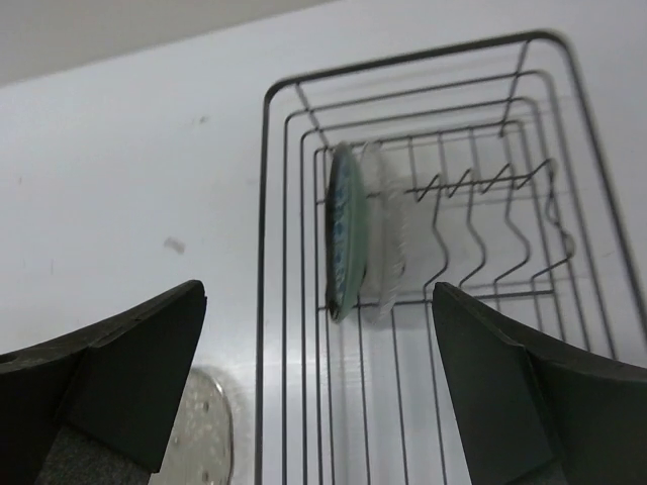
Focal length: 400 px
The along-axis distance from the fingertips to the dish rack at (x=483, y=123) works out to 280 mm.
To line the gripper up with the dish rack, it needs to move 163 mm right.
